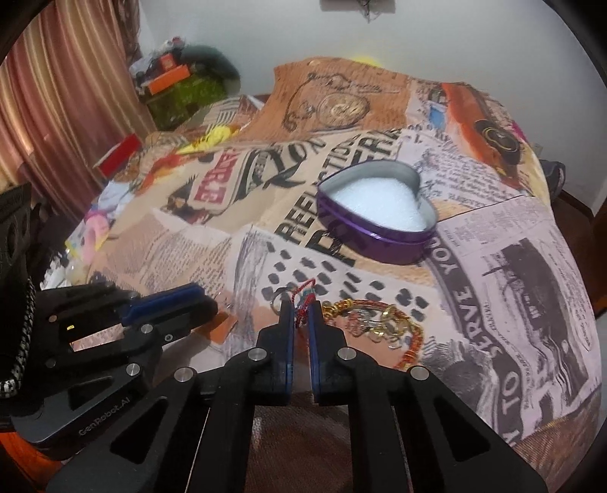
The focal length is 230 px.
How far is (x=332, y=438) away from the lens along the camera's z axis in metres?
0.085

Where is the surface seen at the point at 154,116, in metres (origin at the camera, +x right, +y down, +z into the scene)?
(-1.031, -0.980, 1.278)

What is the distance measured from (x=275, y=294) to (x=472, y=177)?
0.253 m

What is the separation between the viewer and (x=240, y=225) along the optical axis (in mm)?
219

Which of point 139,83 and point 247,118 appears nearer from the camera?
point 247,118

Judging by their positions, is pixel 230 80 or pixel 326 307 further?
pixel 230 80

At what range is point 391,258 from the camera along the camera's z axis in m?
0.163

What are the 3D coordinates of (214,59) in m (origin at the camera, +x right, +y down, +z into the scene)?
(-0.528, -1.243, 1.071)

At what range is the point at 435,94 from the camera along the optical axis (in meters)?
0.486

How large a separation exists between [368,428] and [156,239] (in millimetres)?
249

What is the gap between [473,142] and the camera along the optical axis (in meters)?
0.383

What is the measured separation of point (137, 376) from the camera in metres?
0.068

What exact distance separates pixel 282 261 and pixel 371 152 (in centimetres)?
17.5

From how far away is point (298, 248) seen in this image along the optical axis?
0.183 m

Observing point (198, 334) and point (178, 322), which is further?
point (198, 334)

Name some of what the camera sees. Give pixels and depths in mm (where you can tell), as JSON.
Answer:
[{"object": "orange box", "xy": [171, 80], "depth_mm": 996}, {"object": "curtain", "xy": [57, 95]}]

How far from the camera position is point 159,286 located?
0.187m

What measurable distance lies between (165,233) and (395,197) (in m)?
0.230
